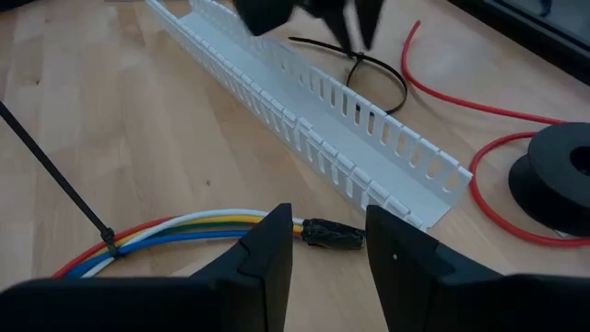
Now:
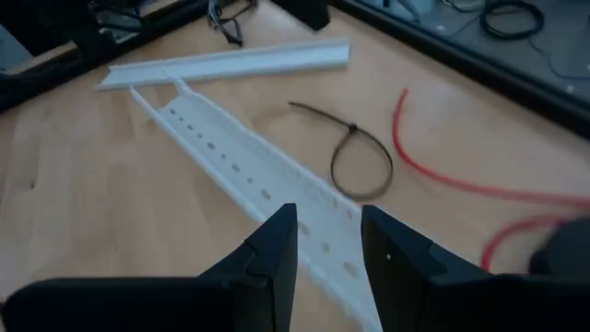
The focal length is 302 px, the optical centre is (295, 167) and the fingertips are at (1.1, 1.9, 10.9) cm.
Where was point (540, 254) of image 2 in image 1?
[527, 160]
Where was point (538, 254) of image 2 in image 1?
[524, 158]
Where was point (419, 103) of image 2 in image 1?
[430, 36]
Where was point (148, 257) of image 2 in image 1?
[162, 159]
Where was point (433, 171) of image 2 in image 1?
[440, 92]
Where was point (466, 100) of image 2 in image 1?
[472, 35]
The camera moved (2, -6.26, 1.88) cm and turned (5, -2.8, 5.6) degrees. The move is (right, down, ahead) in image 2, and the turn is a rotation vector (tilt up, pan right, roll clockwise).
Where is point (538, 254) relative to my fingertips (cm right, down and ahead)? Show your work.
In image 1: (524, 158)
Lens distortion: small
With the camera's turn undone = (524, 158) rotated by (-5, 2.8, -5.6) degrees = (547, 161)
Shift in y = 161 - 254 = -93 px
Pixels from centre = 161 - 167 = -6 px
Depth = (focal length × move down - pixels from centre × move ahead) / shift = (302 × (-6.26) - (-6) × 1.88) / (-93) = (-1890.52 - (-11.28)) / (-93) = -1879.24 / (-93) = 20.2 cm
Right of the camera ≈ 16.6 cm
Down from the camera ≈ 5.9 cm
From the fingertips = (right, down, depth) - fingertips = (16.6, 5.9, 20.2) - (1.1, 1.9, 10.9) = (15.5, 4.0, 9.3) cm
Is that point where the fingertips would close? no
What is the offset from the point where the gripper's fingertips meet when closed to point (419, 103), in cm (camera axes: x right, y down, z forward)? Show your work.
In image 1: (430, 36)
Lens distortion: small
With the camera's turn undone = (430, 36) rotated by (-5, 2.8, -5.6) degrees = (431, 51)
Shift in y = 51 - 103 = -52 px
Pixels from centre = 51 - 167 = -116 px
Depth = (focal length × move down - pixels from centre × move ahead) / shift = (302 × (-6.26) - (-116) × 1.88) / (-52) = (-1890.52 - (-218.08)) / (-52) = -1672.44 / (-52) = 32.2 cm
Right of the camera ≈ 13.4 cm
Down from the camera ≈ -6.8 cm
From the fingertips = (right, down, depth) - fingertips = (13.4, -6.8, 32.2) - (1.1, 1.9, 10.9) = (12.3, -8.7, 21.3) cm
Is that point where the fingertips would close? no
